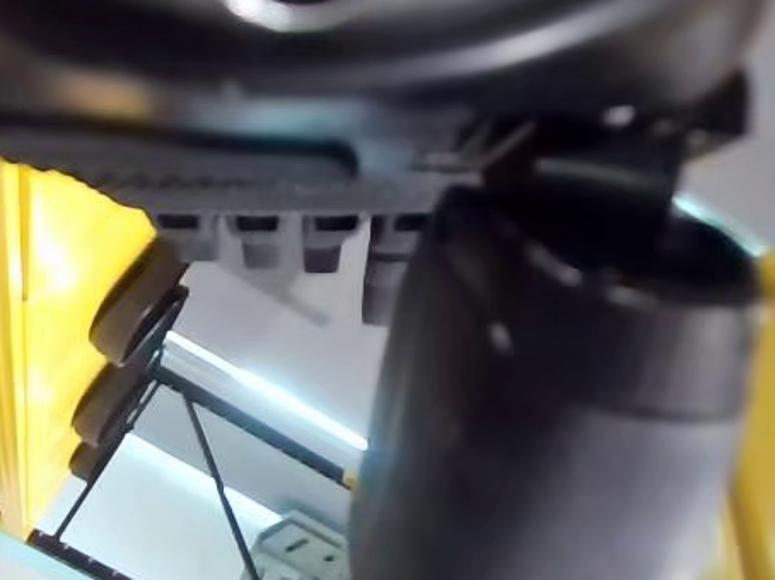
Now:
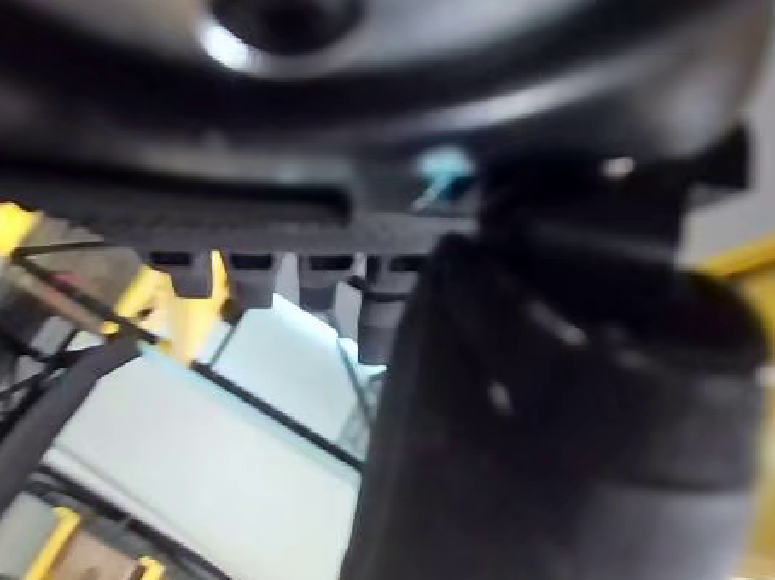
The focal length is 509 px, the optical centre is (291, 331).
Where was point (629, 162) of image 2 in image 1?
moved
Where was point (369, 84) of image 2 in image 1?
moved
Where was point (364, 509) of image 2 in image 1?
on the gripper
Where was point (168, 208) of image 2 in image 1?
on the gripper
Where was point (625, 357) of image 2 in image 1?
on the gripper
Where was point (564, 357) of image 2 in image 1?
on the gripper
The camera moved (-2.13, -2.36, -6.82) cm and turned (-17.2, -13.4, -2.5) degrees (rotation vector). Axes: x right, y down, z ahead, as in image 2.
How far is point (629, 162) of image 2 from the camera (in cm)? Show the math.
Same point in image 1: it moved, so can't triangulate
Estimated depth ≈ 4.9 cm
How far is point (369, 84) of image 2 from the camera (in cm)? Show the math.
Same point in image 1: it moved, so can't triangulate
Estimated depth ≈ 4.5 cm
